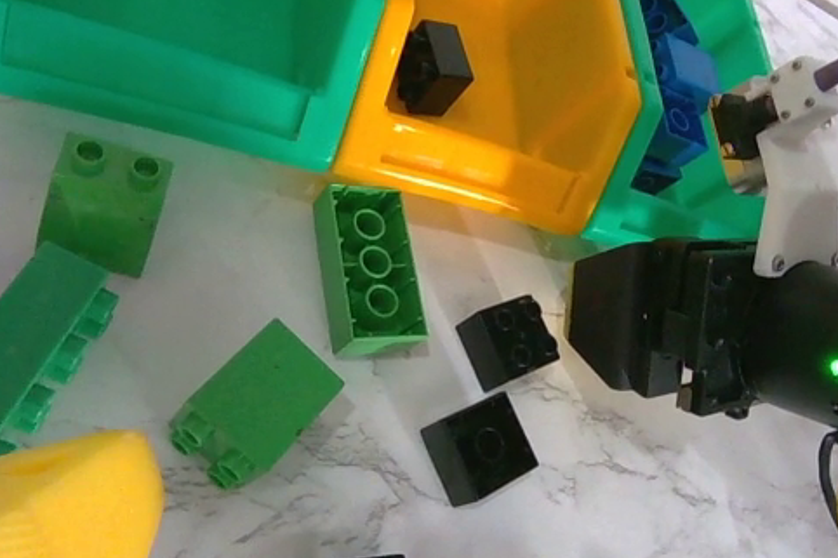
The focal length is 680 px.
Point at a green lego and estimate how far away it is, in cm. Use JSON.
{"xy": [273, 388], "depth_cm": 20.9}
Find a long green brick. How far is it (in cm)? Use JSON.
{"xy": [30, 341], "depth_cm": 17.9}
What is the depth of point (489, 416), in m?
0.260
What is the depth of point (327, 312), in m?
0.263
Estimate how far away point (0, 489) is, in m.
0.074
